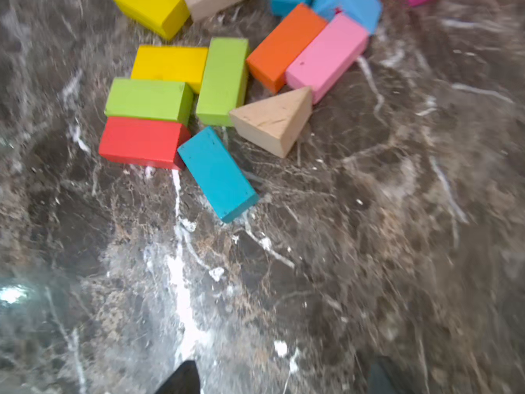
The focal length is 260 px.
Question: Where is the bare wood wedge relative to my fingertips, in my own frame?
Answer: 10 mm to the left, 68 mm up and 114 mm forward.

